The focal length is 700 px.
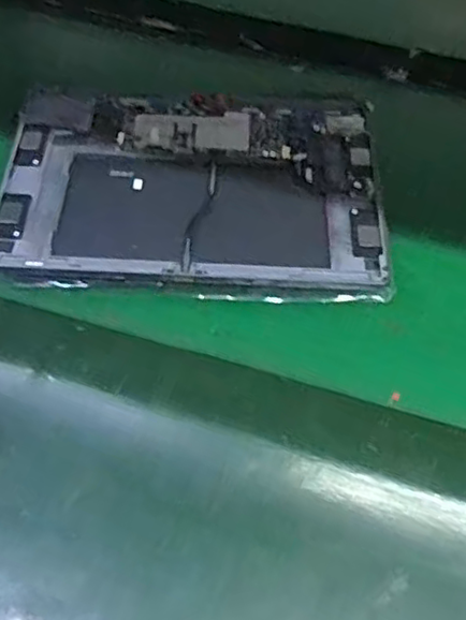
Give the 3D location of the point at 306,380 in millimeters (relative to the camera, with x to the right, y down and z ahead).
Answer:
(44, 41, 418)

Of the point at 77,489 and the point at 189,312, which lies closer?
the point at 77,489

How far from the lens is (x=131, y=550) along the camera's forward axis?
366 mm

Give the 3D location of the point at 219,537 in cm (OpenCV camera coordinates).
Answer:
(-0.7, 11.8, 37.0)

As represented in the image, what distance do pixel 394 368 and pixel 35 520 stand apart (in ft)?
0.729

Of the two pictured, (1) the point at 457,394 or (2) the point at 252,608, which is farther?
(1) the point at 457,394

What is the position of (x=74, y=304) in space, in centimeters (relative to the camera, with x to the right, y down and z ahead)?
(-9.7, -0.4, 42.7)

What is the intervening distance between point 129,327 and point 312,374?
114mm

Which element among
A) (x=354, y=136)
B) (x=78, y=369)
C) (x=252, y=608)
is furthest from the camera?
(x=354, y=136)

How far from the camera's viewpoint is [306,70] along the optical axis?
566mm

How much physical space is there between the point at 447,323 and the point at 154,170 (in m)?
0.222

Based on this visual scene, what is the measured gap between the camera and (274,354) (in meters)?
0.422

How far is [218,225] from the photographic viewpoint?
0.456m

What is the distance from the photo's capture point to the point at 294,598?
1.186ft

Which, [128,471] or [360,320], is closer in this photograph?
[128,471]

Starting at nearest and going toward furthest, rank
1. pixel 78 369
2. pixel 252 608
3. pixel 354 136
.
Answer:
1. pixel 252 608
2. pixel 78 369
3. pixel 354 136

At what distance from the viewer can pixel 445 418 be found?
41.3 cm

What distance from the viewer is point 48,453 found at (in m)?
0.391

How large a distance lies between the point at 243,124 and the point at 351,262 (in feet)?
0.463

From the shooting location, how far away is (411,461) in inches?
15.55

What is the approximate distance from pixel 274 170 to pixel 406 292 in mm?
124

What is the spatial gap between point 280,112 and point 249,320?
0.180 m

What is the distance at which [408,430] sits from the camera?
404 mm
